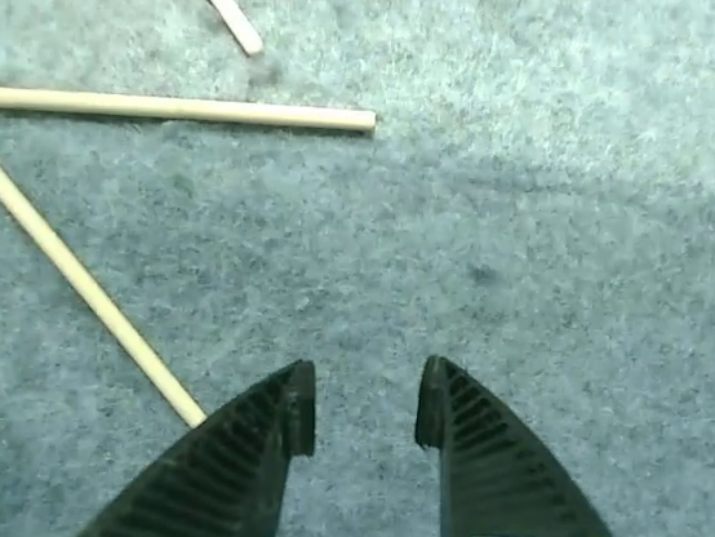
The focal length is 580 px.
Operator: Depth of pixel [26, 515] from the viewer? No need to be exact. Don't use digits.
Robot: Seven inches.
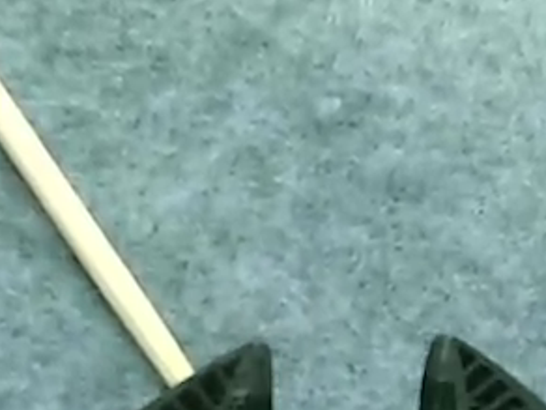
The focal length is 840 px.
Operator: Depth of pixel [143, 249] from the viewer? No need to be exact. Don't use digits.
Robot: Six inches.
